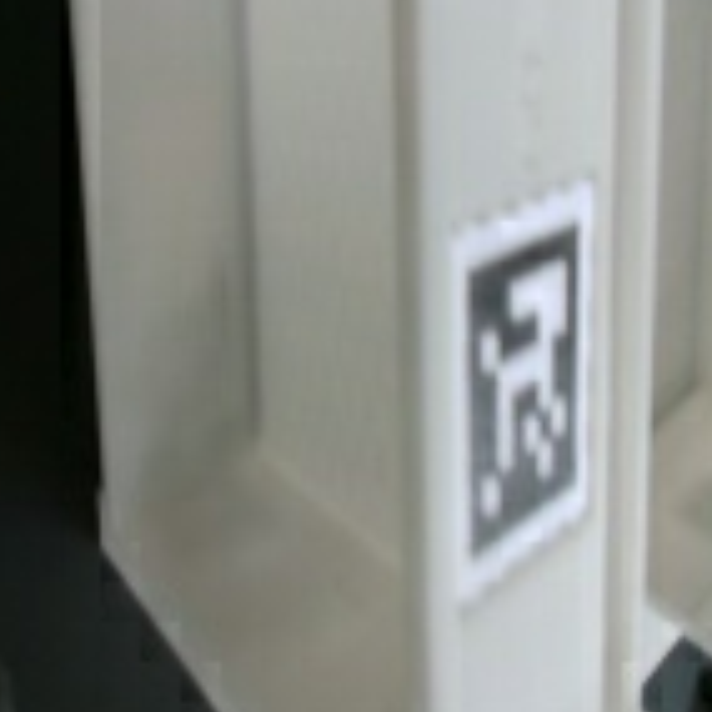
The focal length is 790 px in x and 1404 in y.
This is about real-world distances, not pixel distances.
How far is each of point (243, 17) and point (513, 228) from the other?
0.344 ft

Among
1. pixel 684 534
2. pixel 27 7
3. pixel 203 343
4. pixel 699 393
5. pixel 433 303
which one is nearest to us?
pixel 433 303

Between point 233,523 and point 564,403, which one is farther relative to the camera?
point 233,523

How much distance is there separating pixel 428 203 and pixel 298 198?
9.5 cm

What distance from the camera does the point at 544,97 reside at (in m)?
0.096

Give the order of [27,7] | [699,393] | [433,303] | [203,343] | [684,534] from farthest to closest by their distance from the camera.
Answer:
[699,393] → [684,534] → [203,343] → [27,7] → [433,303]

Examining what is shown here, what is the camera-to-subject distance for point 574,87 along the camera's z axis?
0.326 feet

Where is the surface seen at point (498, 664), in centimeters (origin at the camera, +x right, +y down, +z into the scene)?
(1.8, 2.2, 10.0)

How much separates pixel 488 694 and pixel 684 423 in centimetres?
25.2

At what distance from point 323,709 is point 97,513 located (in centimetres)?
7.2

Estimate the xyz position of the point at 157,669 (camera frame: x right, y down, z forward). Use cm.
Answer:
(-4.9, 4.4, 19.5)

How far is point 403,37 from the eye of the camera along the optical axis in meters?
0.085

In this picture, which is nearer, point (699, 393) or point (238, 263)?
point (238, 263)

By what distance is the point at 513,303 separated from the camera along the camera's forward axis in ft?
0.316

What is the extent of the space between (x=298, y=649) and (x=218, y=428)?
0.058 m

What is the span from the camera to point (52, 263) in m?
0.164

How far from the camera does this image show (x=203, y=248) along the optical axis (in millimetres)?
184

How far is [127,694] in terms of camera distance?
190mm

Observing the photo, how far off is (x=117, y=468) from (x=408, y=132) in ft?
0.371

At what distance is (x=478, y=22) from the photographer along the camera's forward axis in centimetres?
8.9

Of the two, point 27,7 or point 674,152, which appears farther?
point 674,152

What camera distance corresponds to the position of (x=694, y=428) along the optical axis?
32.3 cm

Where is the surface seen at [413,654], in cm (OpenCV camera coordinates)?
(0.7, 2.0, 9.3)
